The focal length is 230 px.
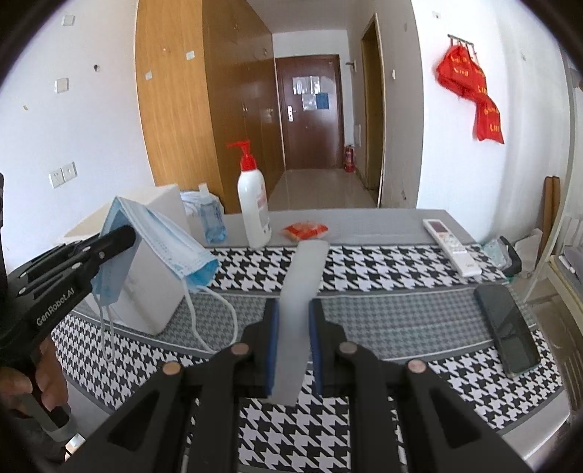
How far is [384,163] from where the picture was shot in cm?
189.0

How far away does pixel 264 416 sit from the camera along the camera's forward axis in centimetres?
16.9

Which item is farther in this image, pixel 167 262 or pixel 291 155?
pixel 291 155

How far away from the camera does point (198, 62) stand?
102.5 centimetres

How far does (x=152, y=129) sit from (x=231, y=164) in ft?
2.238

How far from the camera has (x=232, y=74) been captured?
4.823 feet

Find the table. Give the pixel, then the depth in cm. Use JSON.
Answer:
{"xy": [385, 320], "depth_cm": 25.8}

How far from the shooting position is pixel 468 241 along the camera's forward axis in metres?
0.384

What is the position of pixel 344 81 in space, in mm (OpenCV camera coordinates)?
(839, -2525, 2972)

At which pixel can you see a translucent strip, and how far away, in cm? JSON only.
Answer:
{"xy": [302, 291], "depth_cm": 13.0}

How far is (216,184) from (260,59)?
2.017 meters

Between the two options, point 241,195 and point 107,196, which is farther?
point 107,196

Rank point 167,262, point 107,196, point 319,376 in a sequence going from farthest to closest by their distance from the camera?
1. point 107,196
2. point 167,262
3. point 319,376

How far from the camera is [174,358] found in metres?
0.228

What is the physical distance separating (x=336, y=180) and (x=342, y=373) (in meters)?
3.306

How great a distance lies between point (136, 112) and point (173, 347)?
169.6 centimetres

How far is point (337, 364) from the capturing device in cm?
7.1

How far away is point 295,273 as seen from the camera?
13.9cm

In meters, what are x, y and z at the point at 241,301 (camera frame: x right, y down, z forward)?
(-0.073, 0.094, 0.315)
